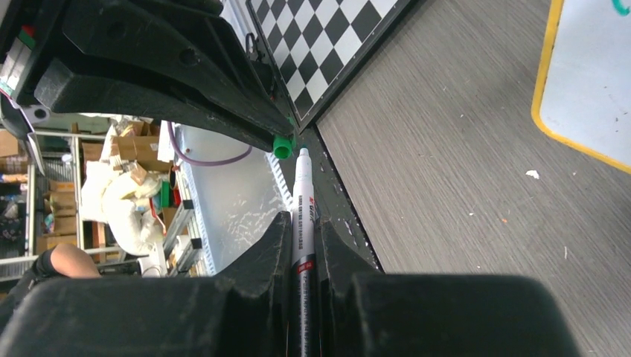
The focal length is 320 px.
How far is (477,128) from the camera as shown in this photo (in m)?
0.299

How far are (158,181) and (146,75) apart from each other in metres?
3.166

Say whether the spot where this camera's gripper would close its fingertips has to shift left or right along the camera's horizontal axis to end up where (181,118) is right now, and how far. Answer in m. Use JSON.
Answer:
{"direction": "left", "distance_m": 0.064}

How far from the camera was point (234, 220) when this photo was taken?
685 mm

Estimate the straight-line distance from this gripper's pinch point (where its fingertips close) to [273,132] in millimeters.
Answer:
67

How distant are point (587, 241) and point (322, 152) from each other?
0.311m

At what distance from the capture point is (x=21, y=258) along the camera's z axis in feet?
10.071

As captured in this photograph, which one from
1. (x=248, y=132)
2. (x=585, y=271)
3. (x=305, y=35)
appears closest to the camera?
(x=248, y=132)

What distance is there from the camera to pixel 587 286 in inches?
9.37

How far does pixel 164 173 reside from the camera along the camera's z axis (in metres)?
3.066

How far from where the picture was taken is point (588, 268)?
0.237 meters

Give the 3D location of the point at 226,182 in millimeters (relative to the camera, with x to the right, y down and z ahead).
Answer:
(-189, 0, 716)

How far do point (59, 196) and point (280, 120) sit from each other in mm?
4168

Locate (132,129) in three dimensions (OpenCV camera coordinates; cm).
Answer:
(-176.0, -52.7, 314.6)

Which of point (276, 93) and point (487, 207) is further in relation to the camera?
point (276, 93)

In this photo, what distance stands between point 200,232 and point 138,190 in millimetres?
2453

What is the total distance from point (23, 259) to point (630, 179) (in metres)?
4.187

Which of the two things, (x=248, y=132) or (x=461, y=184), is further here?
(x=461, y=184)

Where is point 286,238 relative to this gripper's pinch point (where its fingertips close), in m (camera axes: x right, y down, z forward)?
(-0.006, 0.002, -0.036)

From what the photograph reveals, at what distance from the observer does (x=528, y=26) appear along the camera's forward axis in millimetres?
266

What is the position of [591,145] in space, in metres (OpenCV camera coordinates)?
(0.187, -0.025, 0.213)

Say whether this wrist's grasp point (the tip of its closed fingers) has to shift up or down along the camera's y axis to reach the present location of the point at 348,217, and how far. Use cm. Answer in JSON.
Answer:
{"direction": "down", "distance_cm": 2.9}

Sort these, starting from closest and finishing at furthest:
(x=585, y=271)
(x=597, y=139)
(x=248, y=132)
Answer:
(x=248, y=132) → (x=597, y=139) → (x=585, y=271)

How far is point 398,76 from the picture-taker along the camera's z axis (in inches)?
14.42

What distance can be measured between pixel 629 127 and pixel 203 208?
79.9 centimetres

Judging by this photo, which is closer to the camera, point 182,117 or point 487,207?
point 182,117

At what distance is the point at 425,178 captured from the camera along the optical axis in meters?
0.341
